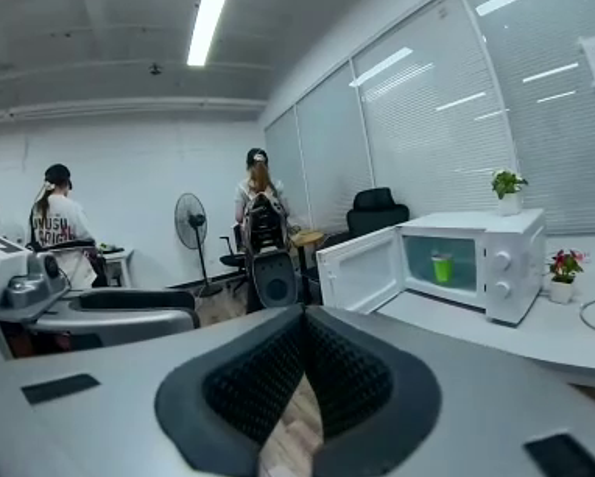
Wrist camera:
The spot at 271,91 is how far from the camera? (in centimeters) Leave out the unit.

346.8

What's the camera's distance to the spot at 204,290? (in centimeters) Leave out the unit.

386.1

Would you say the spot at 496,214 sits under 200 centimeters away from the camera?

yes

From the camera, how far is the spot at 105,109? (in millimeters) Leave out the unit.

2845

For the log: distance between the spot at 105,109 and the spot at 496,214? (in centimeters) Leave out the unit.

486.7

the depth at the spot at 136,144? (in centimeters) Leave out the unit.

336.7

